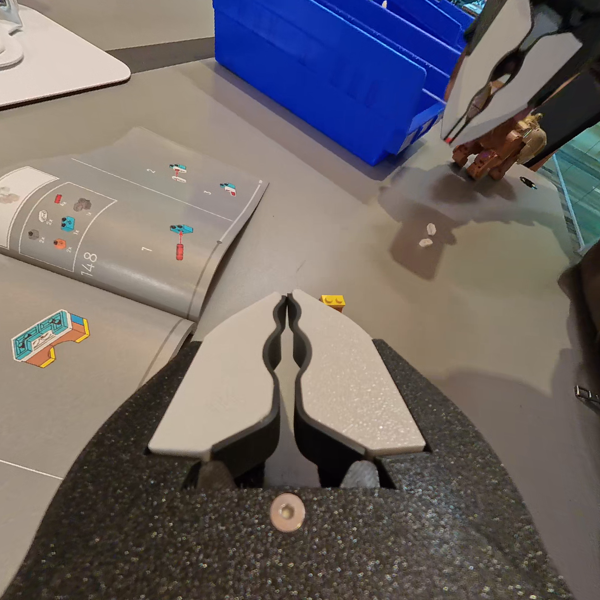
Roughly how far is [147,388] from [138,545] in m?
0.039

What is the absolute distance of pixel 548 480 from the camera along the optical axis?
192 millimetres

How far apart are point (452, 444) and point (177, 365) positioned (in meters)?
0.074

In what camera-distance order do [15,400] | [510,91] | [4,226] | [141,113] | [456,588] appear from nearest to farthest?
[456,588] → [15,400] → [4,226] → [510,91] → [141,113]

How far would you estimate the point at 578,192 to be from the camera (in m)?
3.474

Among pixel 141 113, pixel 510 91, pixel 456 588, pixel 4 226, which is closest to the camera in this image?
pixel 456 588

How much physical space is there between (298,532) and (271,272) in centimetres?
18.5

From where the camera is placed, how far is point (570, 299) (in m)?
0.342

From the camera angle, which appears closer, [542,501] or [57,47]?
[542,501]

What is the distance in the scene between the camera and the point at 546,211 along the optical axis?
483 millimetres

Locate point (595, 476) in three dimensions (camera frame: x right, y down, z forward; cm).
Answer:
(20.9, 12.6, 20.6)

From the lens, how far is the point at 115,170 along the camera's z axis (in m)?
0.207

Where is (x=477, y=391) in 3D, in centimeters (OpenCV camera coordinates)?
(13.1, 6.9, 21.7)

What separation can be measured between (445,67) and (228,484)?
1.880ft

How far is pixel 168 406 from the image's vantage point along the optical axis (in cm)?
7.1

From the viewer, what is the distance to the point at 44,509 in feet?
0.329

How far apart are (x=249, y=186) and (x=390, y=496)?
26.4cm

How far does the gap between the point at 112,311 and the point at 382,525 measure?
5.71 inches

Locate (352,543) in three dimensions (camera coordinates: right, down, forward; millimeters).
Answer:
(8, 39, 44)

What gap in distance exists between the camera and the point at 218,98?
0.350 metres

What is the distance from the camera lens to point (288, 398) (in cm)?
16.6

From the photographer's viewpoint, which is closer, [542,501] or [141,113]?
[542,501]

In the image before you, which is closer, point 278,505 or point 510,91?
point 278,505
